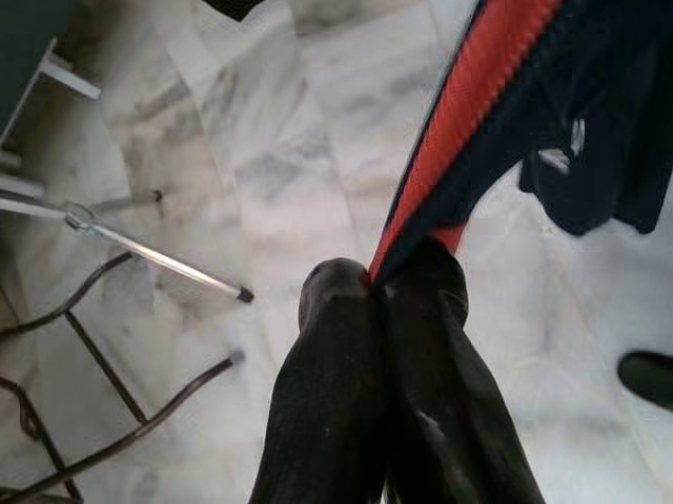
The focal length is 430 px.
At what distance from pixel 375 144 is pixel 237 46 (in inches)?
19.17

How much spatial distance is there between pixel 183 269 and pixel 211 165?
1.005ft

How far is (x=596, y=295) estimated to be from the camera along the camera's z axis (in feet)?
2.035

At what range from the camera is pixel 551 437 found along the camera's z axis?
612mm

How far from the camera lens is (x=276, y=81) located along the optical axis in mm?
967

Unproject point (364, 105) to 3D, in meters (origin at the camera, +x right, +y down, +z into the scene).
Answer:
(0.050, -0.296, 0.853)

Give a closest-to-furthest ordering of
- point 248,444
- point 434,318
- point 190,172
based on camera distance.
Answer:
point 434,318 < point 248,444 < point 190,172

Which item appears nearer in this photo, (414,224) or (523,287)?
(414,224)

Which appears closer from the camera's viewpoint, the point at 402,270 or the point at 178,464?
the point at 402,270

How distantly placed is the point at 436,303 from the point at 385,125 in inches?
31.62

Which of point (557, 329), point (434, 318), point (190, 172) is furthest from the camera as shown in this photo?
point (190, 172)

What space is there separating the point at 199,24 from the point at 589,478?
4.211 ft

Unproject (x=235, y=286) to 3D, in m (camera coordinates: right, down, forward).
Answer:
(-0.217, 0.071, 0.879)

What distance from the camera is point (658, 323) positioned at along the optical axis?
0.573 m

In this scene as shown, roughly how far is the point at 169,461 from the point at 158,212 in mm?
585

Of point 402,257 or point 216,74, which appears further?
point 216,74

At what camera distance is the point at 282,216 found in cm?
89.9

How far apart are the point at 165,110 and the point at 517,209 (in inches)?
36.65

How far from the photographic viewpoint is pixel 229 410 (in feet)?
2.826

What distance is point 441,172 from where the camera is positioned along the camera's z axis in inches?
2.70

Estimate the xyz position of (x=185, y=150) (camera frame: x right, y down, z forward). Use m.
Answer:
(-0.390, -0.256, 1.069)

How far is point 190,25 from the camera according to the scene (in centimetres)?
113.4

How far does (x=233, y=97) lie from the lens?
1020mm
